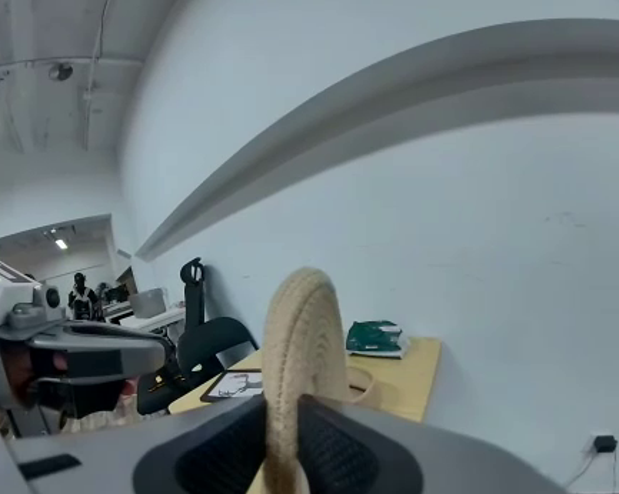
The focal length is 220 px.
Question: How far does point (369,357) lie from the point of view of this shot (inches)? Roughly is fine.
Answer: 23 in

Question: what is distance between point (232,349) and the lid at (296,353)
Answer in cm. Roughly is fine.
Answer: 153 cm

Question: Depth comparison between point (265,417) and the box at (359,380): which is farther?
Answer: the box at (359,380)

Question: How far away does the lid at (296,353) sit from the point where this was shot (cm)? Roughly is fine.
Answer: 10 cm

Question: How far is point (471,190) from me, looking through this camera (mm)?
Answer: 529 mm

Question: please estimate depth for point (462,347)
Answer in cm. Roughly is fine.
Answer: 55 cm

